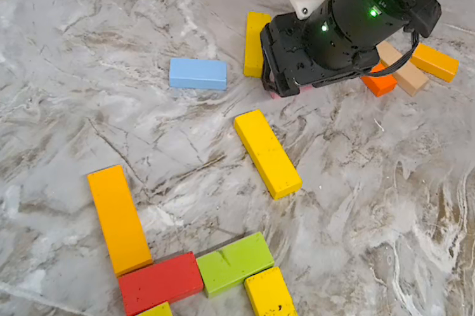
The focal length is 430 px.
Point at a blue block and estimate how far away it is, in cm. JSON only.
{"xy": [193, 73], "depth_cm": 45.2}
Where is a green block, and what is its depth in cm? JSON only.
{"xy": [226, 266], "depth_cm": 35.3}
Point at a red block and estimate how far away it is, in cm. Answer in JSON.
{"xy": [167, 282], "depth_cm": 33.7}
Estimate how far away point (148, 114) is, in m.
0.432
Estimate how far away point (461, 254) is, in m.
0.414
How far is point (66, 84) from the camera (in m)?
0.433
